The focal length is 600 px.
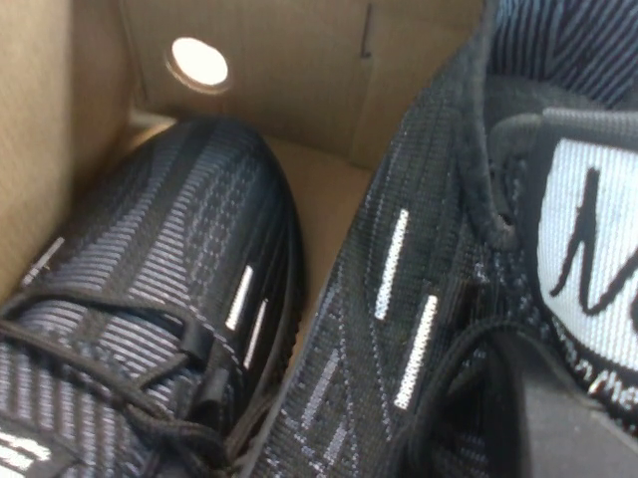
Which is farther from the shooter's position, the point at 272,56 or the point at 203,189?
the point at 272,56

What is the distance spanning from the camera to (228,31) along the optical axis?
0.230 metres

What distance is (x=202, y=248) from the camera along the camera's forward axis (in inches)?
7.25

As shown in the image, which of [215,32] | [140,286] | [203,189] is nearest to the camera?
[140,286]

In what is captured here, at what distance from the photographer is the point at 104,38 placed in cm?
23.1

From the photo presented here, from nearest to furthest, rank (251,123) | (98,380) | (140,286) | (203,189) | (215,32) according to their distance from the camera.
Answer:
(98,380) → (140,286) → (203,189) → (215,32) → (251,123)

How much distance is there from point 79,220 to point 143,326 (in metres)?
0.059

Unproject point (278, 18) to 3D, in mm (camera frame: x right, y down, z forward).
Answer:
(-13, -84, 218)

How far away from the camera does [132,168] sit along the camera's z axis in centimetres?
20.9

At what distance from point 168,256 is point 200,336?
0.092ft

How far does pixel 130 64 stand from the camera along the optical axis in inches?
10.01

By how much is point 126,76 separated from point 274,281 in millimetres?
119

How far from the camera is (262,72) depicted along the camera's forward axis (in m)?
0.242

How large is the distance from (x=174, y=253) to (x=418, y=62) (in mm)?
108

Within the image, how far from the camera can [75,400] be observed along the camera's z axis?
5.42 inches

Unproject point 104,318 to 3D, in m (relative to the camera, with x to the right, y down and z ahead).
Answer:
(-0.055, 0.017, 0.158)

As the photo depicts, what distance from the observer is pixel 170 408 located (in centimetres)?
14.7

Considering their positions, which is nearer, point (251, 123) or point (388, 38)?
point (388, 38)

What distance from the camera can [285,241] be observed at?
0.703 feet

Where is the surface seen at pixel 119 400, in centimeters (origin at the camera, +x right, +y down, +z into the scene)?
(-4.5, 3.4, 14.1)

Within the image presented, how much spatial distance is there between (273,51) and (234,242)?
84mm

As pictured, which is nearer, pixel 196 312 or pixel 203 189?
pixel 196 312
